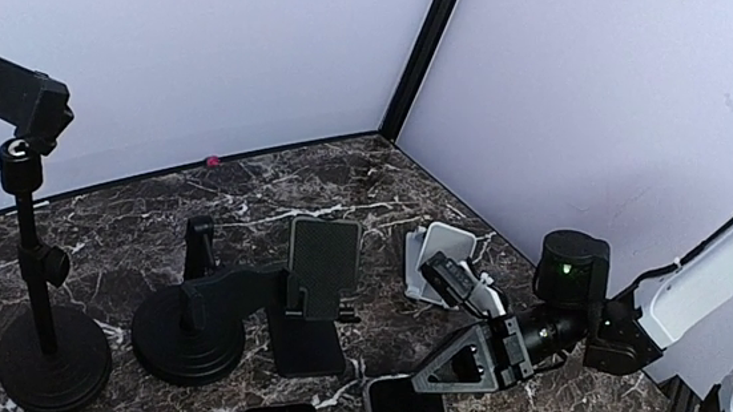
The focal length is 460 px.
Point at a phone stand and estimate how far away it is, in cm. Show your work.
Pixel: (323, 246)
Opposite edges: (309, 376), (316, 218)
Apparent size = √((316 − 309)² + (376 − 218)²) = 158 px
Physical size ≈ 15.4 cm
Distance from the camera = focal length × physical size ÷ apparent size = 460 × 15.4 ÷ 158 = 44.8 cm
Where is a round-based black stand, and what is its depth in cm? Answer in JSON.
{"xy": [184, 356], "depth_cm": 38.8}
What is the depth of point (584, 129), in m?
0.638
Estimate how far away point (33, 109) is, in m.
0.167
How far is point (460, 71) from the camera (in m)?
0.779
